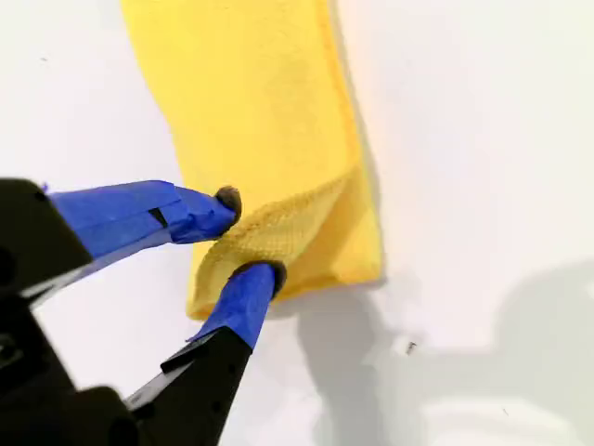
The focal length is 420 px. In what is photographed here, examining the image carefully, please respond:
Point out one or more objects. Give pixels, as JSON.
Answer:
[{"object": "towel", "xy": [251, 93]}]

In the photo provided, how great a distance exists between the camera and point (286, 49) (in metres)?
0.188

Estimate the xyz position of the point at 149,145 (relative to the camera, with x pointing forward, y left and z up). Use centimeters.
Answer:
(27.0, 9.7, 4.9)

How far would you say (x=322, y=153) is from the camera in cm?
18.3

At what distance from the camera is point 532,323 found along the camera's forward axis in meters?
0.150

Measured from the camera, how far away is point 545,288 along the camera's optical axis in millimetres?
147

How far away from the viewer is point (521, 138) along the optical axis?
0.487 ft

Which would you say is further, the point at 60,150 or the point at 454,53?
the point at 60,150

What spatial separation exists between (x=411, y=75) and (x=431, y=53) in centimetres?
1.0

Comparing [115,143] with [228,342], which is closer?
[228,342]

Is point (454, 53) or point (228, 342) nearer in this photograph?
point (228, 342)

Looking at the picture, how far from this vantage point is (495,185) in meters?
0.154

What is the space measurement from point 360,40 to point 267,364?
0.161 meters

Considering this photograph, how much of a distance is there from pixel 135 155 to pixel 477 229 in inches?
8.54

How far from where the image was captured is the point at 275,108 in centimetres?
19.3

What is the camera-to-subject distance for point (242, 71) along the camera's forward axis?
0.200m

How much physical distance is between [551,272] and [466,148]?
5.3 cm

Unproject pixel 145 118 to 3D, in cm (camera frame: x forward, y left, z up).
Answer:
(26.9, 9.9, 6.6)
